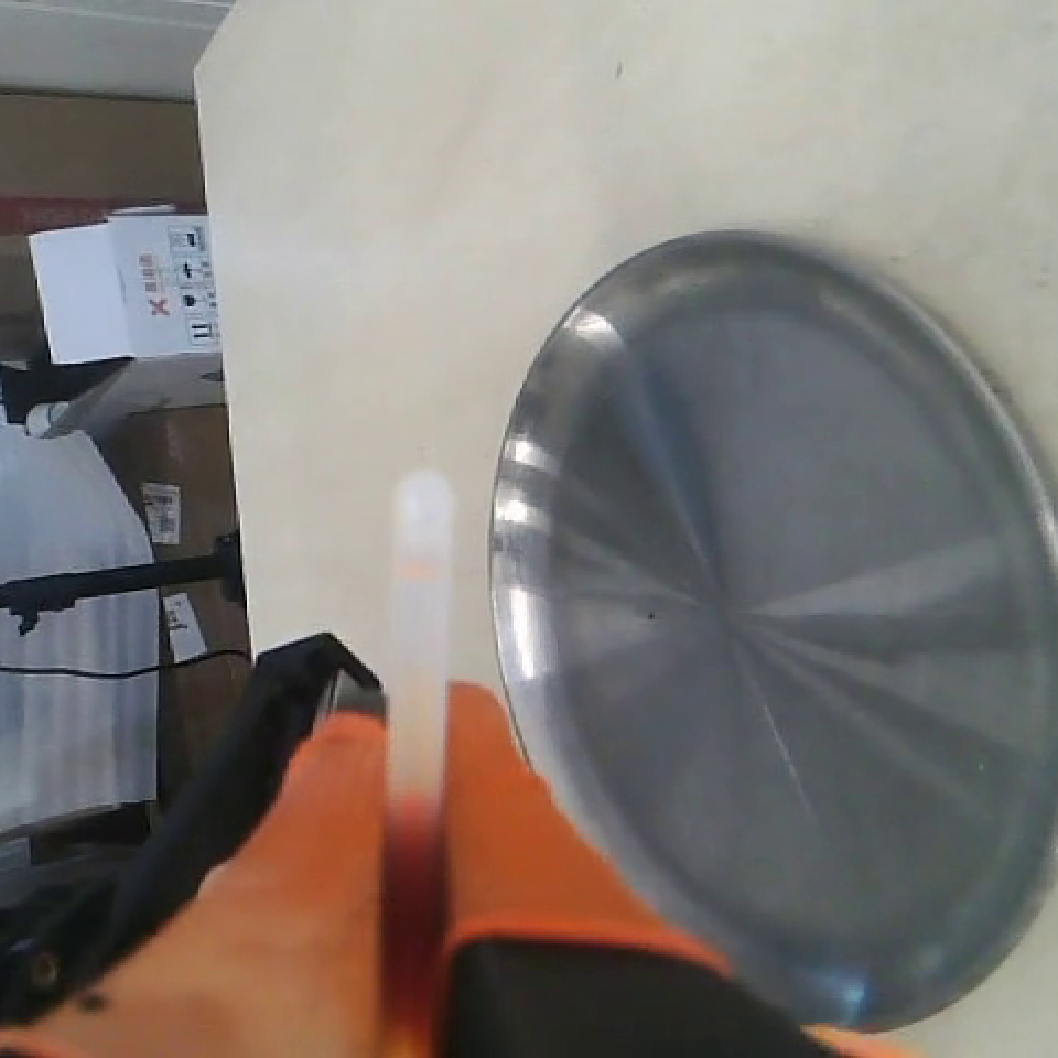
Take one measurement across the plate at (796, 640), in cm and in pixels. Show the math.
Actual size ≈ 24.9 cm
Edges: (553, 331), (1041, 900)
Size in pixels = √((1041 − 553)² + (900 − 331)²) = 750 px
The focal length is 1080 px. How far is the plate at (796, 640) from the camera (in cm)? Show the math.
Distance = focal length × actual size / size in pixels = 1080 × 24.9 / 750 = 35.9 cm
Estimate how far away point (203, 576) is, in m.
1.570
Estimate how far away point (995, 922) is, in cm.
29.3
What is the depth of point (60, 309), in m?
1.479
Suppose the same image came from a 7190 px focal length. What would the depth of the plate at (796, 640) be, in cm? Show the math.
Distance = focal length × actual size / size in pixels = 7190 × 24.9 / 750 = 238.7 cm
